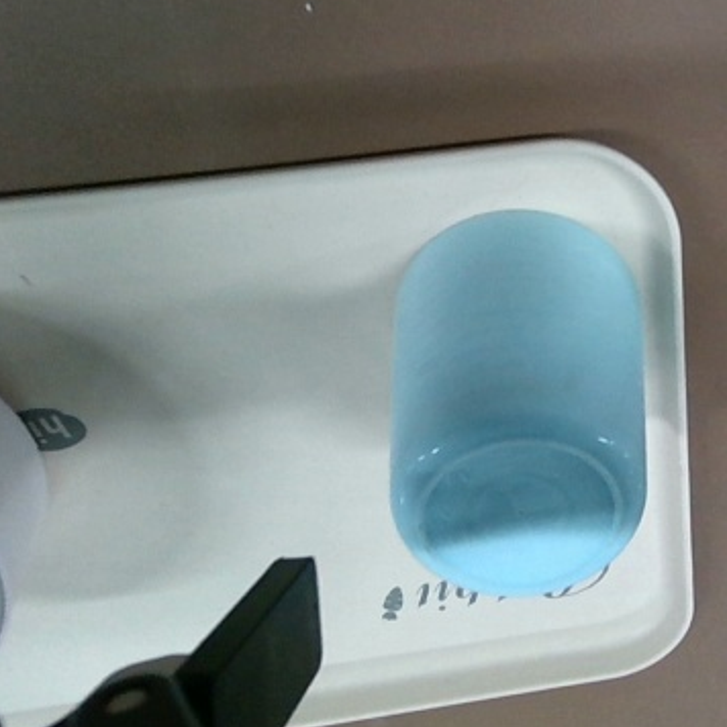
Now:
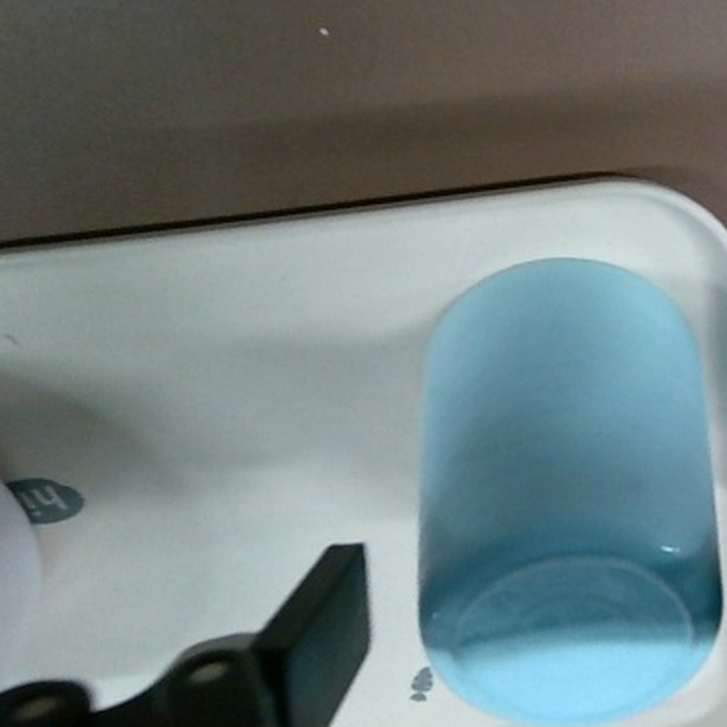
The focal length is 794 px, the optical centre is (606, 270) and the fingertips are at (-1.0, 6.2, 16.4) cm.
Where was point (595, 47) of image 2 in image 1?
[544, 25]
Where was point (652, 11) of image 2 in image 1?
out of view
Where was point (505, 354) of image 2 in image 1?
[465, 285]
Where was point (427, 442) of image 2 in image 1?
[398, 362]
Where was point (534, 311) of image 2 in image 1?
[490, 251]
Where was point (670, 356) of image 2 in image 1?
[612, 294]
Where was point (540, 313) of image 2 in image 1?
[496, 252]
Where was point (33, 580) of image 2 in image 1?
[41, 504]
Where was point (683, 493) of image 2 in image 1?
[620, 409]
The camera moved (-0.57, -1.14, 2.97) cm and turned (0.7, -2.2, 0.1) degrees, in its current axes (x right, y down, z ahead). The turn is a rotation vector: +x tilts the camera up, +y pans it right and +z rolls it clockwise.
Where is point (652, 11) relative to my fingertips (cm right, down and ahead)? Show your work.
In image 1: out of view, so can't triangulate
Estimated depth ≈ 17.8 cm
Right of the camera = (x − centre x) × depth / focal length = (652 − 606) × 17.8 / 794 = 1.0 cm
Down from the camera = (y − centre y) × depth / focal length = (11 − 270) × 17.8 / 794 = -5.8 cm
Offset = (right, down, depth) − fingertips = (1.0, -5.8, 17.8) − (-1.0, 6.2, 16.4) = (2.0, -12.0, 1.4) cm
Is that point where the fingertips would close? no
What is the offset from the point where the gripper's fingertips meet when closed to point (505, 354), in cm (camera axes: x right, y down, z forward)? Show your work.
In image 1: (465, 285)
Lens distortion: small
With the camera's turn undone = (465, 285) rotated by (-0.7, 2.2, -0.1) degrees = (496, 295)
Disparity in y = 295 − 354 = -59 px
Pixels from centre = 295 − 270 = 25 px
Depth = (focal length × move down − pixels from centre × move ahead) / disparity = (794 × (-1.14) − 25 × 2.97) / (-59) = (-905.16 − 74.25) / (-59) = -979.41 / (-59) = 16.6 cm
Right of the camera = (x − centre x) × depth / focal length = (505 − 606) × 16.6 / 794 = -2.1 cm
Down from the camera = (y − centre y) × depth / focal length = (354 − 270) × 16.6 / 794 = 1.8 cm
Offset = (right, down, depth) − fingertips = (-2.1, 1.8, 16.6) − (-1.0, 6.2, 16.4) = (-1.1, -4.4, 0.2) cm
Is that point where the fingertips would close? no
